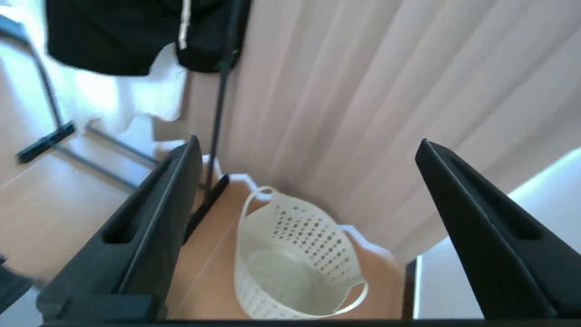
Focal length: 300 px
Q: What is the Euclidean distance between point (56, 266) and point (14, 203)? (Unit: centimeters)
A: 31.1 cm
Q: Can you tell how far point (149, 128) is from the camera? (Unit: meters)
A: 1.481 m
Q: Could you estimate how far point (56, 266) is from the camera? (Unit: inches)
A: 38.5 in
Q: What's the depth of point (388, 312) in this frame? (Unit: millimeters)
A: 1262 mm
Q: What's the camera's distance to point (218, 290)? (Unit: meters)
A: 1.127 m
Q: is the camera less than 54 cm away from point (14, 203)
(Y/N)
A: N
